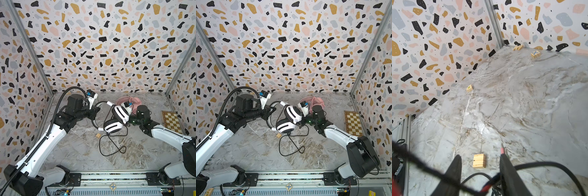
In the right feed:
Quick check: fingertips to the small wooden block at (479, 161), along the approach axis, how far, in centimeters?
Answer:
12.6 cm in the pointing direction.
